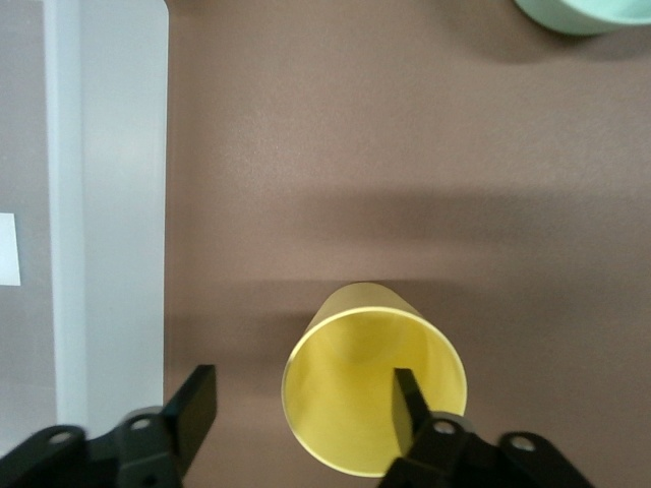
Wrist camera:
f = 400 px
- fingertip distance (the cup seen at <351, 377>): 7 cm
